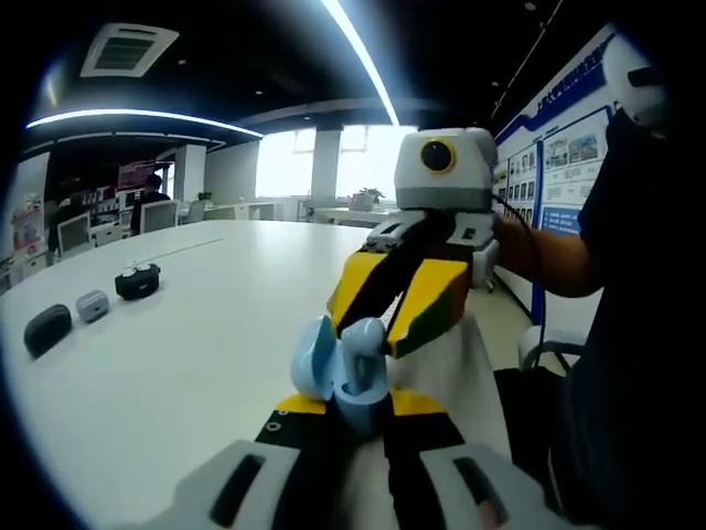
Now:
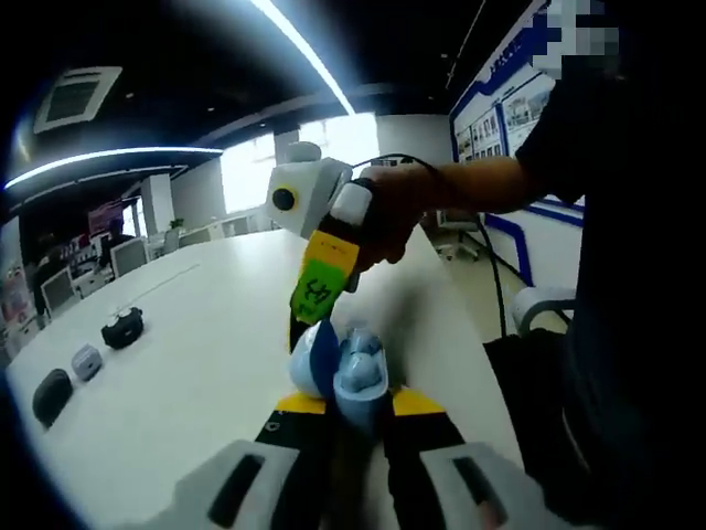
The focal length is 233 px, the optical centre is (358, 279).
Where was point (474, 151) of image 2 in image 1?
[509, 185]
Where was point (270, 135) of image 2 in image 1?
[313, 130]
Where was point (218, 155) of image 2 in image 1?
[258, 139]
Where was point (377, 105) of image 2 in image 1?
[422, 121]
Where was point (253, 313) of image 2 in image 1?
[274, 295]
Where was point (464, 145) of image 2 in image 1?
[500, 176]
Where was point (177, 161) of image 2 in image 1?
[216, 136]
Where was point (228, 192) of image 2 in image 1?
[260, 178]
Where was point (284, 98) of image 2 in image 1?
[332, 97]
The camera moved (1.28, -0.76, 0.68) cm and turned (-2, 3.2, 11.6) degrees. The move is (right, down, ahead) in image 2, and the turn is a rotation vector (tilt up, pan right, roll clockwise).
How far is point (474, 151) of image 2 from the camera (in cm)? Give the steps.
Same point in image 1: (509, 185)
Lens distortion: too large to triangulate
Depth ≈ 278.2 cm
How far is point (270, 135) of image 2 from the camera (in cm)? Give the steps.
Same point in image 1: (313, 130)
Lens distortion: too large to triangulate
Depth ≈ 432.8 cm
